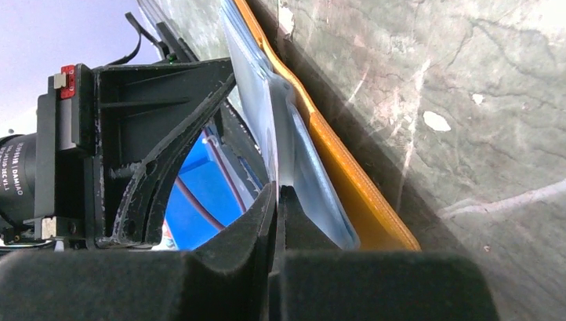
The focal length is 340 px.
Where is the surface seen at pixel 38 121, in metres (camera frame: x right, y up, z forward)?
(-0.128, 0.021, 0.180)

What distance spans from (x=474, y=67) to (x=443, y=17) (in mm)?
13

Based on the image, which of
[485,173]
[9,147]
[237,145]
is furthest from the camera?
[237,145]

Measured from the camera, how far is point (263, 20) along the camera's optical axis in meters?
0.16

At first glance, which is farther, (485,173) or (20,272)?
(485,173)

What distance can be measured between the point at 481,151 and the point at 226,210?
50.9 centimetres

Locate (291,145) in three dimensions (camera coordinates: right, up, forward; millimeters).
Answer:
(4, 6, 143)

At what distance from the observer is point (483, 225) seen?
0.09m

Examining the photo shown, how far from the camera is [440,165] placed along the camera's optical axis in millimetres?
94

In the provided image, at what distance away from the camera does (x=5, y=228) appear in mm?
192

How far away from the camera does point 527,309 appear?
88 mm

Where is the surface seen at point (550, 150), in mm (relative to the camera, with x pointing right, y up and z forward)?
(52, 2, 64)

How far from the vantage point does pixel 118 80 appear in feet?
0.67

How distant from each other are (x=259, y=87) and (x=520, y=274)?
0.12m

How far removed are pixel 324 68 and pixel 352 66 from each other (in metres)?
0.02

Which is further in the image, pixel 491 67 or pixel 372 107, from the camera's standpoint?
pixel 372 107

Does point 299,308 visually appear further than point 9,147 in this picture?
No

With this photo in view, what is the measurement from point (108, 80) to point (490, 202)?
0.665ft

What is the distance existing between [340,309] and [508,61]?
60 millimetres

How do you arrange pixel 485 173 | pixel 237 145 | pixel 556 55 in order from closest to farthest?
pixel 556 55, pixel 485 173, pixel 237 145

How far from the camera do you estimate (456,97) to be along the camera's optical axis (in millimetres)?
79

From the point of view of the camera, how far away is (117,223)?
0.581ft

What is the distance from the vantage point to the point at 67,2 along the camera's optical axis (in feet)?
1.83
